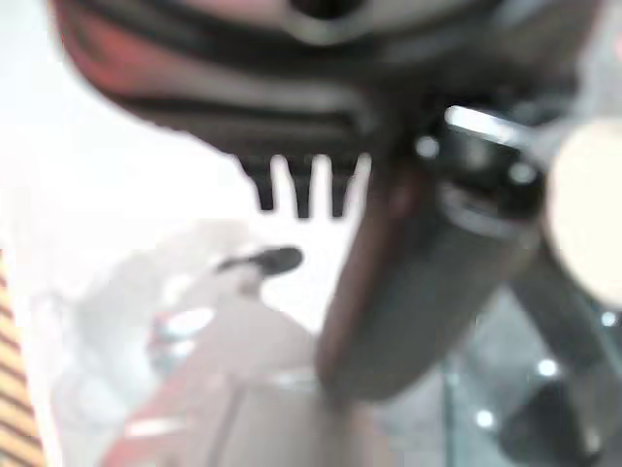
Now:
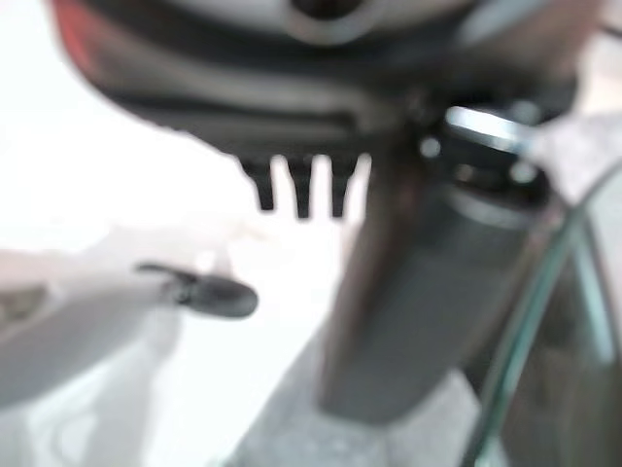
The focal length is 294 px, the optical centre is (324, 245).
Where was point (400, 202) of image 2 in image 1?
on the gripper
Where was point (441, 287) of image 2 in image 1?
on the gripper
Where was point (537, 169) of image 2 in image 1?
on the gripper
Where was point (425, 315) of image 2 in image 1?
on the gripper
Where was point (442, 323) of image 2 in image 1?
on the gripper
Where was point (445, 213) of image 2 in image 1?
on the gripper
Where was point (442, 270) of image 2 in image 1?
on the gripper
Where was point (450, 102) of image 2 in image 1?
on the gripper
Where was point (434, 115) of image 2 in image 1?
on the gripper
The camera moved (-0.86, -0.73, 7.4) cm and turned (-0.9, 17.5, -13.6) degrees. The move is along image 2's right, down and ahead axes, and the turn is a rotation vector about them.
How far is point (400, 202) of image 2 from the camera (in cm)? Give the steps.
In image 1: it moves with the camera, so can't triangulate
Depth ≈ 6.1 cm
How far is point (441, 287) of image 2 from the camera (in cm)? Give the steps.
In image 1: it moves with the camera, so can't triangulate
Depth ≈ 6.6 cm
